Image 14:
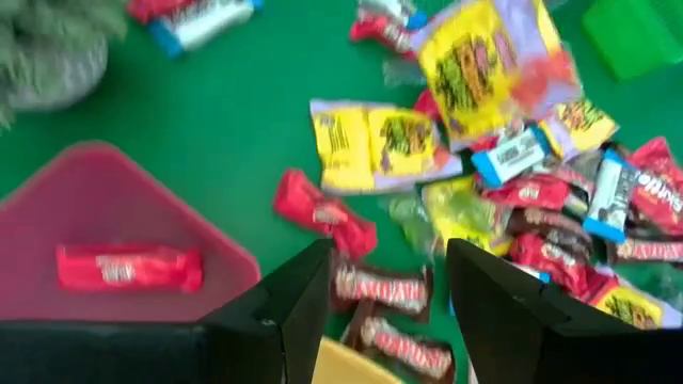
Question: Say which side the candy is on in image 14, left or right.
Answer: Left

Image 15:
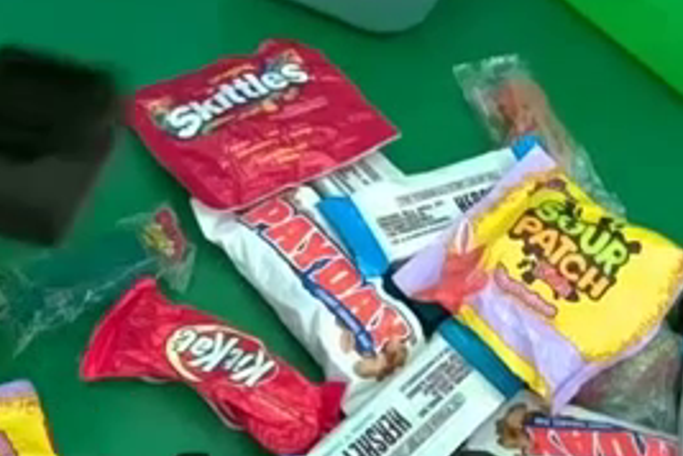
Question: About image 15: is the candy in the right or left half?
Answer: Left

